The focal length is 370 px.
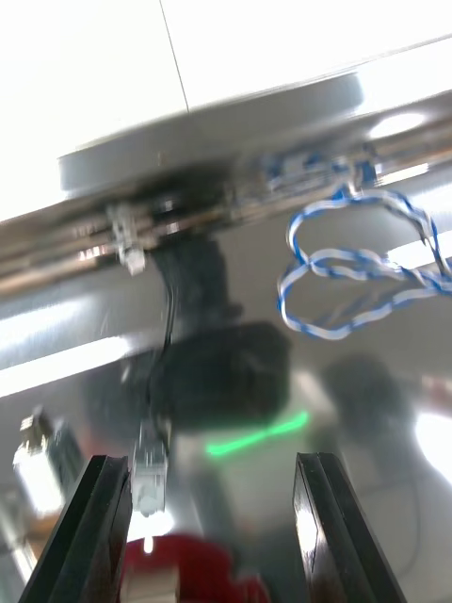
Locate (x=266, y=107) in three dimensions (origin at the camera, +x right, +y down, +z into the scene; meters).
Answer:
(0.011, -0.042, 0.085)

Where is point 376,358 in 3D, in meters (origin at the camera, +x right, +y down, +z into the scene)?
(0.056, 0.023, 0.130)

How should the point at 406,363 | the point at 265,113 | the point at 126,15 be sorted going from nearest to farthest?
the point at 265,113
the point at 126,15
the point at 406,363

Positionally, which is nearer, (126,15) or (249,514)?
(126,15)

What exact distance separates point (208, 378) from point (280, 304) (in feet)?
0.11

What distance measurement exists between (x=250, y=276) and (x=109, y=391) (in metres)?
0.06

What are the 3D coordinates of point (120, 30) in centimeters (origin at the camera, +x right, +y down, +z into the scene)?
(-2.9, -7.8, 10.9)

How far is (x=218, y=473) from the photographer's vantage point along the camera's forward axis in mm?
131

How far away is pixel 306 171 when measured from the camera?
11.4 centimetres

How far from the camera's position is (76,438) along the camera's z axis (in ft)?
0.41

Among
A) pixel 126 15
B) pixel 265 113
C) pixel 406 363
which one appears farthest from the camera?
pixel 406 363

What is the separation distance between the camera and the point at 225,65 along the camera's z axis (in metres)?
0.11

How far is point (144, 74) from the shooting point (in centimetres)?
11.1

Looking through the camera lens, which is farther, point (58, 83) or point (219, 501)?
point (219, 501)

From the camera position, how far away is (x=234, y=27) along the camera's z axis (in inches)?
4.39

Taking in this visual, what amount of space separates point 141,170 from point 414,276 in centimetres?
9.7

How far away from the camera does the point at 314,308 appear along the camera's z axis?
12.5cm

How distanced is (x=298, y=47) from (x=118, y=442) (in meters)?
0.14

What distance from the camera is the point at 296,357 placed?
0.417 ft

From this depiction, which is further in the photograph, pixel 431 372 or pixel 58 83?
pixel 431 372

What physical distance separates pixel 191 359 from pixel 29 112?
0.09 m

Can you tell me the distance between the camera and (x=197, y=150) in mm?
85
